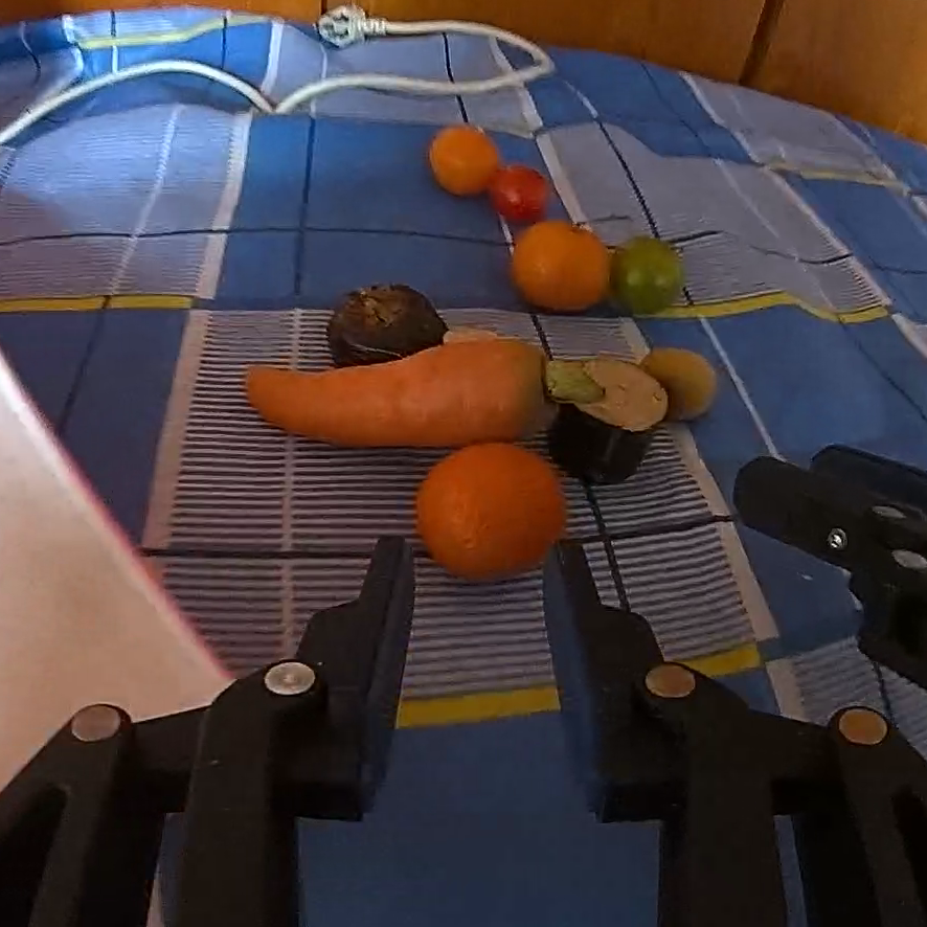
Question: If the orange carrot started tipping sideways toward the green fruit near (646, 274), which side of the orange carrot, right or left as the camera sees it, would need a brace?
Answer: Right.

Question: Which side of the green fruit near (646, 274) is the inner side, facing the orange carrot, in the image, right or left?
Answer: Left.

